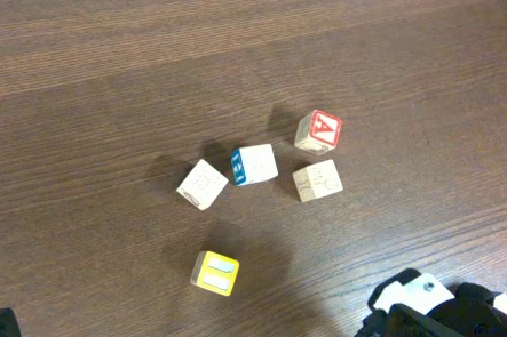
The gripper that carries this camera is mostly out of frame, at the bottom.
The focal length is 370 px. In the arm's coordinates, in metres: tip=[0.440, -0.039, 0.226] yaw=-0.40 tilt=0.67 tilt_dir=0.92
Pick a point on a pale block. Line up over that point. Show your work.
Pale block: pixel (201, 185)
Spot straight below the gripper: (149, 284)
Gap right in the image ≈ 0.039 m
Gap up in the image ≈ 0.084 m
Image right, in the arm's axes = (cos(yaw), sin(yaw)) = (cos(-0.40), sin(-0.40)) = (0.921, -0.389)
Image up, in the arm's axes = (-sin(yaw), cos(yaw)) = (0.389, 0.921)
Move = gap right × image right + gap up × image up = 0.039 × (0.921, -0.389) + 0.084 × (0.389, 0.921) = (0.069, 0.062) m
New position = tip + move = (0.440, -0.039) + (0.069, 0.062) = (0.509, 0.023) m
Length of the move = √(0.069² + 0.062²) = 0.093 m
Already lined up (within 0.02 m)? 0.093 ≥ 0.02, so no
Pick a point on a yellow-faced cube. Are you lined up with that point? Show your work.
Yellow-faced cube: pixel (215, 270)
Spot straight below the gripper: (149, 284)
Gap right in the image ≈ 0.052 m
Gap up in the image ≈ 0.013 m
Image right, in the arm's axes = (cos(yaw), sin(yaw)) = (cos(-0.40), sin(-0.40)) = (0.921, -0.389)
Image up, in the arm's axes = (-sin(yaw), cos(yaw)) = (0.389, 0.921)
Move = gap right × image right + gap up × image up = 0.052 × (0.921, -0.389) + 0.013 × (0.389, 0.921) = (0.053, -0.008) m
New position = tip + move = (0.440, -0.039) + (0.053, -0.008) = (0.493, -0.047) m
Length of the move = √(0.053² + (-0.008)²) = 0.054 m
Lined up (within 0.02 m)? 0.054 ≥ 0.02, so no
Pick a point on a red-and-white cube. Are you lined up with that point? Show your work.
Red-and-white cube: pixel (319, 126)
Spot straight below the gripper: (149, 284)
Gap right in the image ≈ 0.152 m
Gap up in the image ≈ 0.148 m
Image right, in the arm's axes = (cos(yaw), sin(yaw)) = (cos(-0.40), sin(-0.40)) = (0.921, -0.389)
Image up, in the arm's axes = (-sin(yaw), cos(yaw)) = (0.389, 0.921)
Move = gap right × image right + gap up × image up = 0.152 × (0.921, -0.389) + 0.148 × (0.389, 0.921) = (0.198, 0.077) m
New position = tip + move = (0.440, -0.039) + (0.198, 0.077) = (0.638, 0.038) m
Length of the move = √(0.198² + 0.077²) = 0.212 m
Lined up (within 0.02 m)? 0.212 ≥ 0.02, so no
